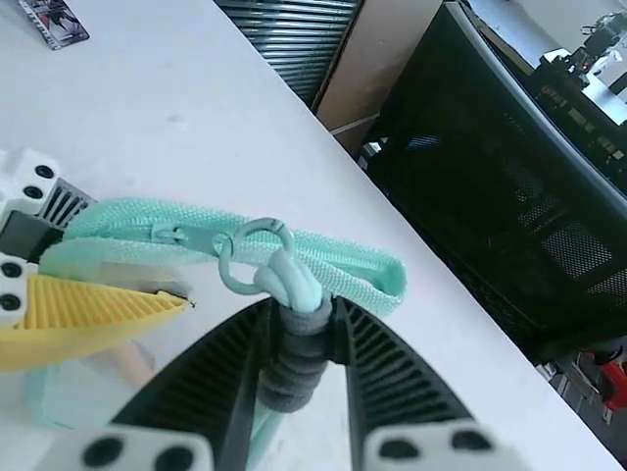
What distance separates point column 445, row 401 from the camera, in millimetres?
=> 91 millimetres.
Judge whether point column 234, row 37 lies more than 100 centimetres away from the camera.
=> No.
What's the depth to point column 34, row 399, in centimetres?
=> 27.2 centimetres.
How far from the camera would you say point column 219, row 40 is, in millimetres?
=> 599 millimetres.
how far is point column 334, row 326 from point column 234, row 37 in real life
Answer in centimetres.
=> 59.4 centimetres.
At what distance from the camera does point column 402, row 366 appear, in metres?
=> 0.103 metres.
